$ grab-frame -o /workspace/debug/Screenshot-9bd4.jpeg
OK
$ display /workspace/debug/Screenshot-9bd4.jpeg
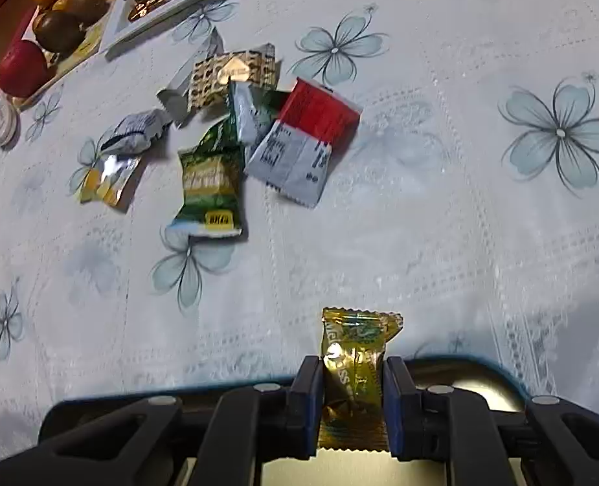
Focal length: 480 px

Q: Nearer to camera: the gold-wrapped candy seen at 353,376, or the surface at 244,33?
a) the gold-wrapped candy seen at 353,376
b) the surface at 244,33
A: a) the gold-wrapped candy seen at 353,376
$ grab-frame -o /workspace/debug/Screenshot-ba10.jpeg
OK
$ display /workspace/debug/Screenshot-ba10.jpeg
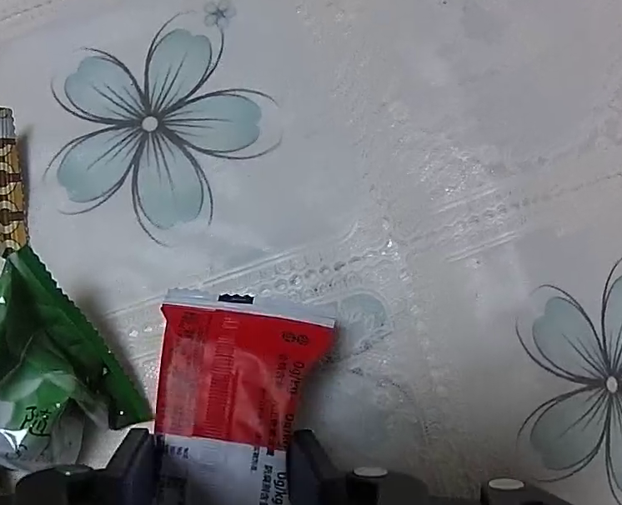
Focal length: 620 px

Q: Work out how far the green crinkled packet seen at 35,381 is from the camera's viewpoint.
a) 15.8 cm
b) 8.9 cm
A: a) 15.8 cm
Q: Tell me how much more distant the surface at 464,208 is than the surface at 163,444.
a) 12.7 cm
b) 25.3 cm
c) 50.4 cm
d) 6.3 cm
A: d) 6.3 cm
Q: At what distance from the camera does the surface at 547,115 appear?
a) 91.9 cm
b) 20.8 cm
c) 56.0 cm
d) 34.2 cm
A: b) 20.8 cm
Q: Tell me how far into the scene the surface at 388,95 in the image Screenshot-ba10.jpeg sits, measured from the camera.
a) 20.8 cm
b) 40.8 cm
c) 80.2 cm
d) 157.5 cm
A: a) 20.8 cm
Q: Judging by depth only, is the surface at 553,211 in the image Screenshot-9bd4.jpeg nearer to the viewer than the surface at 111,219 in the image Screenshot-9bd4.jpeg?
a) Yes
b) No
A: a) Yes
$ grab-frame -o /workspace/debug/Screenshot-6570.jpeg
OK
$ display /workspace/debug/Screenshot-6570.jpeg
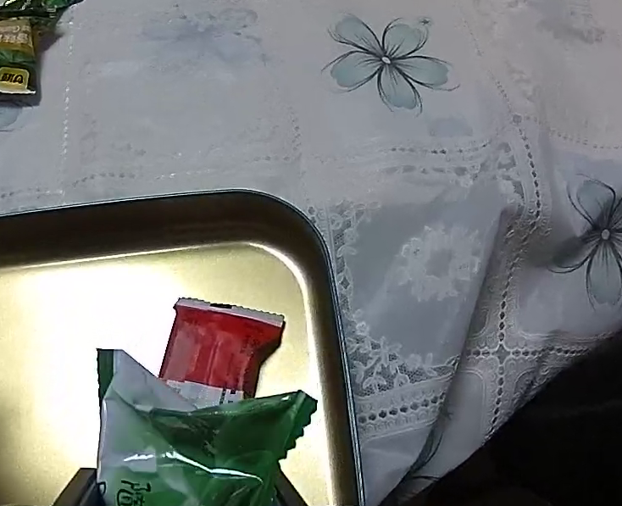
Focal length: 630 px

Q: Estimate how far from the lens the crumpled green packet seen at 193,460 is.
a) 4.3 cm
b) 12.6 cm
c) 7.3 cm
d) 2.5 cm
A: b) 12.6 cm
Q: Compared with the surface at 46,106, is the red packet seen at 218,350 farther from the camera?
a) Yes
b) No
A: b) No
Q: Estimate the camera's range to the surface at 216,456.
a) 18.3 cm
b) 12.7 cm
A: b) 12.7 cm
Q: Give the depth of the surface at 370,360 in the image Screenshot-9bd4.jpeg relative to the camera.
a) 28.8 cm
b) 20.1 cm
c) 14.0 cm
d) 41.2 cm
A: c) 14.0 cm
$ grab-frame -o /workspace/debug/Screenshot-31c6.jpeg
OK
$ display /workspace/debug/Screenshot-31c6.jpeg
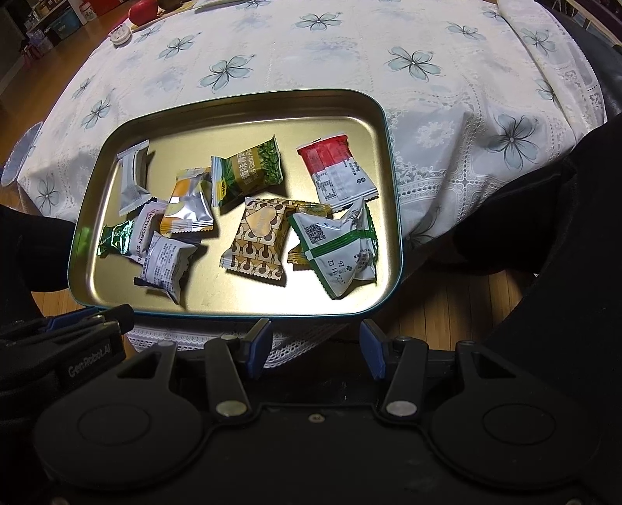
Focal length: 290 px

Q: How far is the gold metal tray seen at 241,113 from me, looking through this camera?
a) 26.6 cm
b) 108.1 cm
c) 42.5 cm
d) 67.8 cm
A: a) 26.6 cm
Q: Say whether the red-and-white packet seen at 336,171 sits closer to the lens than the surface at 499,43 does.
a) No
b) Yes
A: b) Yes
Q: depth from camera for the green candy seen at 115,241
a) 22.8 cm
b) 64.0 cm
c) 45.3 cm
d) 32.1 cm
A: a) 22.8 cm
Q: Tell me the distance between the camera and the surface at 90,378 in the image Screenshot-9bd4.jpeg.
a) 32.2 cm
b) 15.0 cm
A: a) 32.2 cm
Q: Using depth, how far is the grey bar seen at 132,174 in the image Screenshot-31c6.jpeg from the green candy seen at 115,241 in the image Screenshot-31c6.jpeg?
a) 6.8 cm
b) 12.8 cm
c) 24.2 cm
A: a) 6.8 cm
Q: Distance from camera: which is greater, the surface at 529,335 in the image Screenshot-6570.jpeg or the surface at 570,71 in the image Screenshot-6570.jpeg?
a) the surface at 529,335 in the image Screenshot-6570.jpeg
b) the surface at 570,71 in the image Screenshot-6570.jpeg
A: b) the surface at 570,71 in the image Screenshot-6570.jpeg
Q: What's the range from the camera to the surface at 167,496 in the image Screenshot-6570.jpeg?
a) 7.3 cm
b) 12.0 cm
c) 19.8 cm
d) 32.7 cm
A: b) 12.0 cm
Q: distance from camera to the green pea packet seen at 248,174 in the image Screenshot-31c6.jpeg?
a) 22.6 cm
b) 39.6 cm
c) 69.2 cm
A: a) 22.6 cm
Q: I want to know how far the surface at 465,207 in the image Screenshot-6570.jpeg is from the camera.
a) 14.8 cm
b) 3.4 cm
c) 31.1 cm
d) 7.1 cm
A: c) 31.1 cm
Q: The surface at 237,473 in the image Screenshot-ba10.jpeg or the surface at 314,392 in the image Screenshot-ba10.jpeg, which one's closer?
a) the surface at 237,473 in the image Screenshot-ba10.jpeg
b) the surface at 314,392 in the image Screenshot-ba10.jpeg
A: a) the surface at 237,473 in the image Screenshot-ba10.jpeg
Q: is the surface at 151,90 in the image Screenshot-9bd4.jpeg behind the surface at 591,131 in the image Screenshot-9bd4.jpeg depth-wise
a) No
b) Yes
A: b) Yes
